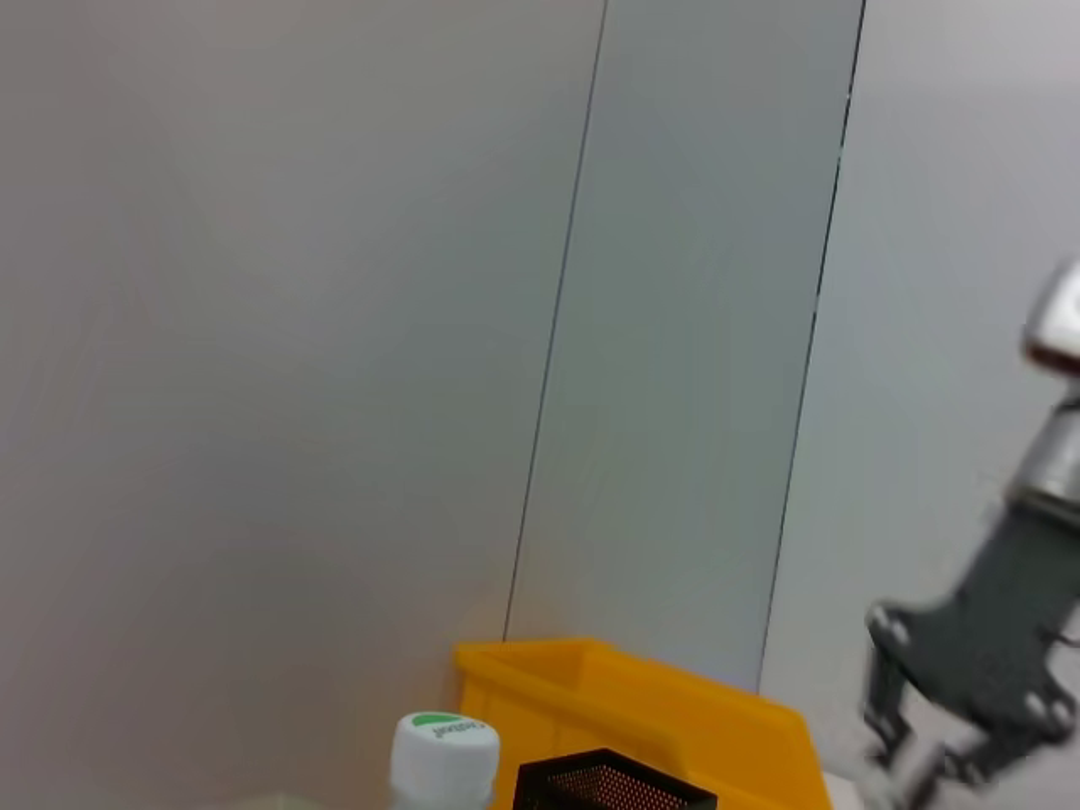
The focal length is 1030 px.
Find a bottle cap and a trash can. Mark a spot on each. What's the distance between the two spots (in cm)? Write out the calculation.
Bottle cap: at (442, 750), depth ≈ 29.9 cm
Trash can: at (642, 699), depth ≈ 73.0 cm
Gap across the image ≈ 15.0 cm
Depth gap = 73.0 - 29.9 = 43.1 cm
Total distance = sqrt(gap across the image^2 + depth gap^2) = sqrt(15.0^2 + 43.1^2) = 45.6 cm
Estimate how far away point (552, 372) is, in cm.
73.9
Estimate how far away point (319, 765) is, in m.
0.614
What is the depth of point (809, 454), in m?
1.038
